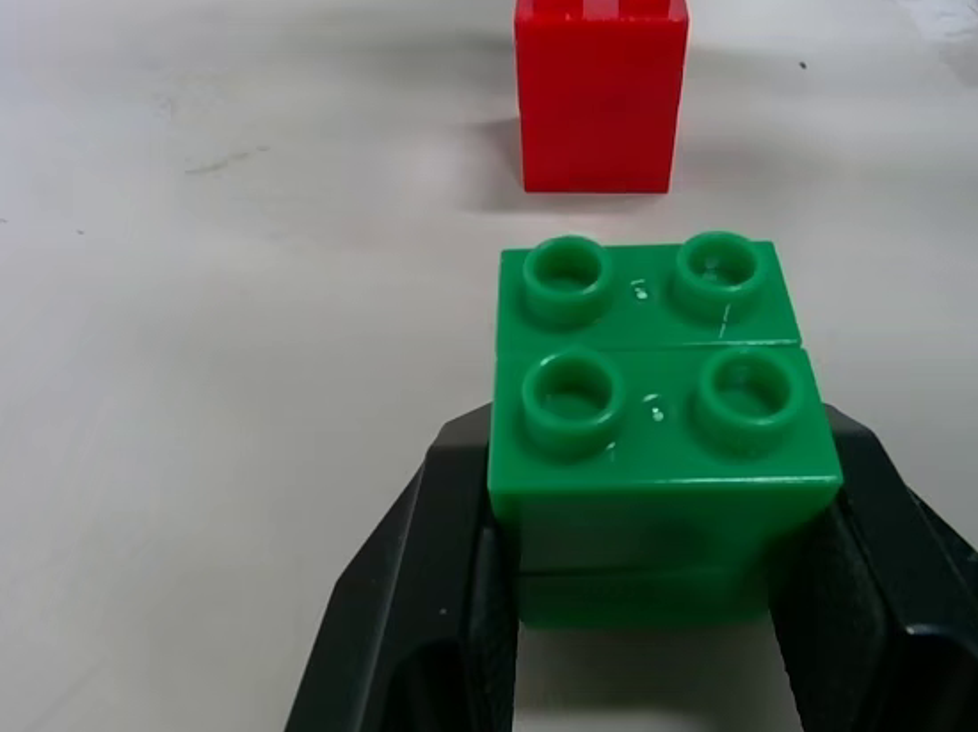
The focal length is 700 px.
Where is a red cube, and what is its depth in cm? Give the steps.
Position in the image: (598, 16)
Edges: (518, 72), (681, 72)
Apparent span = 681 - 518 = 163 px
Real span ~ 3.1 cm
Depth = focal length * real span / apparent span = 700 * 3.1 / 163 = 13.3 cm
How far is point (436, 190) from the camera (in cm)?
14.6
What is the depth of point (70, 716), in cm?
8.3
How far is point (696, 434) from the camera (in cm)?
6.9
